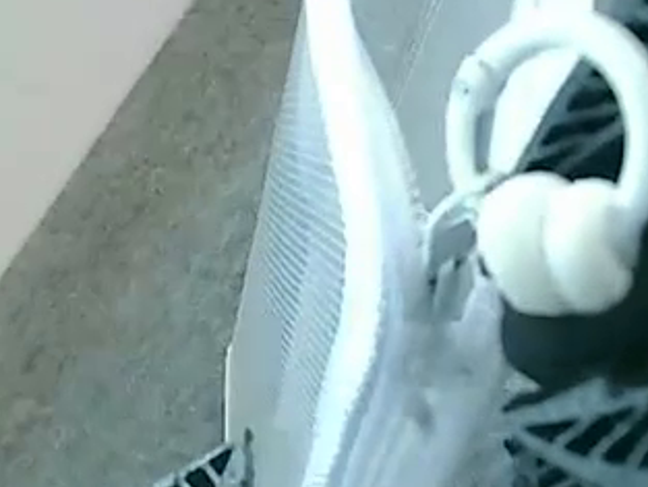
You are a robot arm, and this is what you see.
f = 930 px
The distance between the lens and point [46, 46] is 49 cm.
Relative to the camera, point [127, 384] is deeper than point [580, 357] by 29 cm.
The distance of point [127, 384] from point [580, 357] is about 31 cm.
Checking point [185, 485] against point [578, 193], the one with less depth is point [578, 193].
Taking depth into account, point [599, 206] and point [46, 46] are 44 cm apart.
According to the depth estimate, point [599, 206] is 9 cm from the camera.
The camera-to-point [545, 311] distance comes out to 9 cm.
